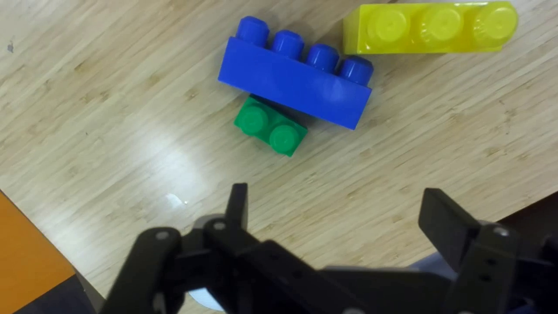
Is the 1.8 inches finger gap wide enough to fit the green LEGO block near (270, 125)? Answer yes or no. Yes.
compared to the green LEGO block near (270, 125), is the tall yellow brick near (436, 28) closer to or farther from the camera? Closer.
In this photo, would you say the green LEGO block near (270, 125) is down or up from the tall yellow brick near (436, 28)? Down.
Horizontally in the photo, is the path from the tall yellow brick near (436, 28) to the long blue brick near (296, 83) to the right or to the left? Left.
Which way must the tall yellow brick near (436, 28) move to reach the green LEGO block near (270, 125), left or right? Left.
